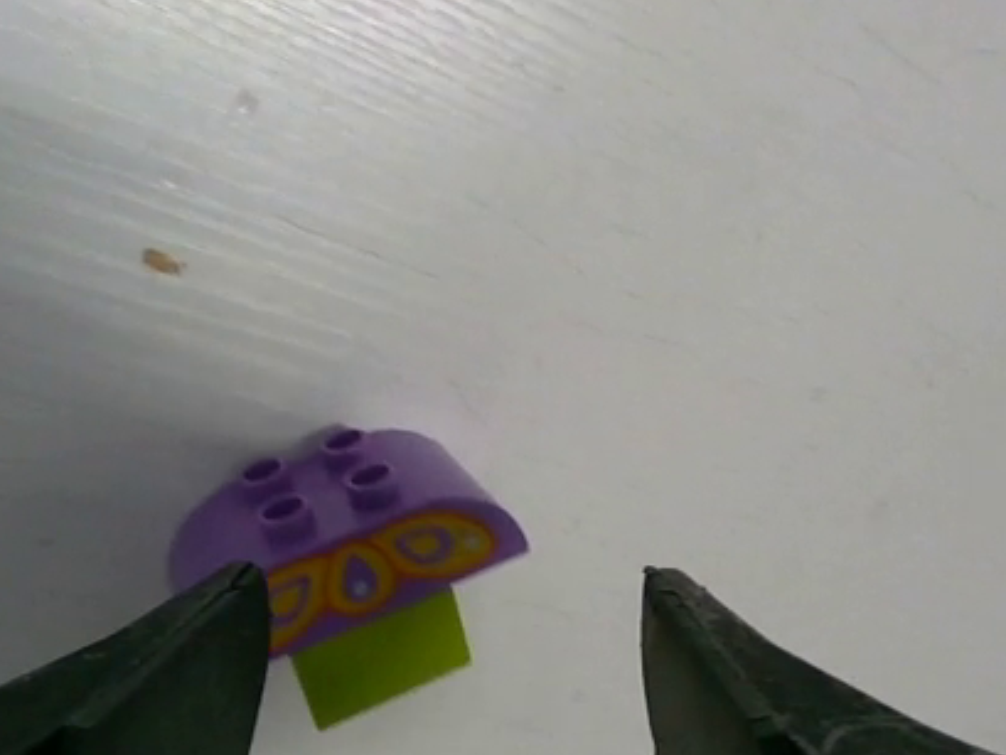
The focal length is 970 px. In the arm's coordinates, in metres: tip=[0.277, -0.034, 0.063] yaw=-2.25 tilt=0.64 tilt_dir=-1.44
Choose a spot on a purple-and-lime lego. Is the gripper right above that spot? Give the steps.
Purple-and-lime lego: at (360, 525)
Where the gripper would land: (401, 532)
Error right in the picture: about -0.006 m
Error up in the picture: about 0.003 m
Picture right, in the arm's axes = (cos(yaw), sin(yaw)) = (cos(-2.25), sin(-2.25)) = (-0.628, -0.778)
Picture up, in the arm's axes = (-sin(yaw), cos(yaw)) = (0.778, -0.628)
Move = error right * picture right + error up * picture up = -0.006 * (-0.628, -0.778) + 0.003 * (0.778, -0.628) = (0.006, 0.003) m
Target = tip + move = (0.277, -0.034) + (0.006, 0.003) = (0.283, -0.031) m
Length of the move = sqrt(0.006^2 + 0.003^2) = 0.007 m
Lined up (within 0.02 m)? 0.007 < 0.02, so yes
